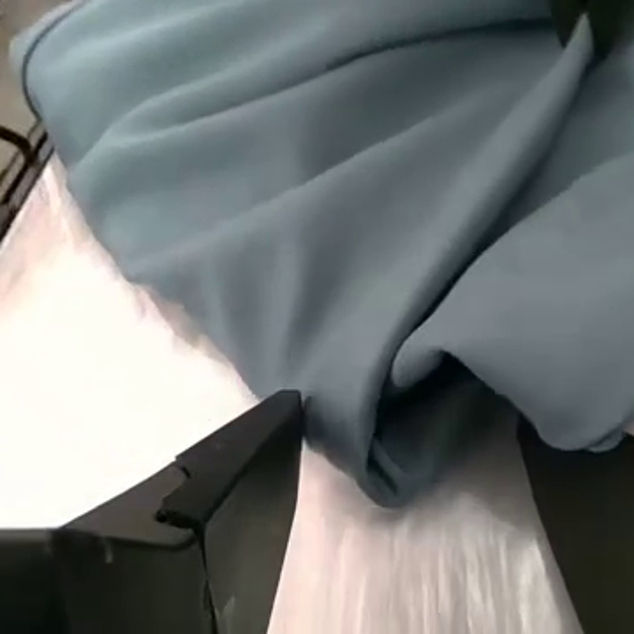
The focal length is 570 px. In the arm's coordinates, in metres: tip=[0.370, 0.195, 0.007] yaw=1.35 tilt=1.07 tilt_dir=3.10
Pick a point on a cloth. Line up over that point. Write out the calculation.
Cloth: at (398, 449)
Where the gripper would land: (417, 428)
Gap right in the image: about -0.004 m
Gap up in the image: about -0.003 m
Image right, in the arm's axes = (cos(yaw), sin(yaw)) = (cos(1.35), sin(1.35)) = (0.219, 0.976)
Image up, in the arm's axes = (-sin(yaw), cos(yaw)) = (-0.976, 0.219)
Move = gap right * image right + gap up * image up = -0.004 * (0.219, 0.976) + (-0.003) * (-0.976, 0.219) = (0.002, -0.005) m
Target = tip + move = (0.370, 0.195) + (0.002, -0.005) = (0.372, 0.190) m
Length of the move = sqrt(0.002^2 + (-0.005)^2) = 0.005 m
Lined up before the move (within 0.02 m)? 0.005 < 0.02, so yes
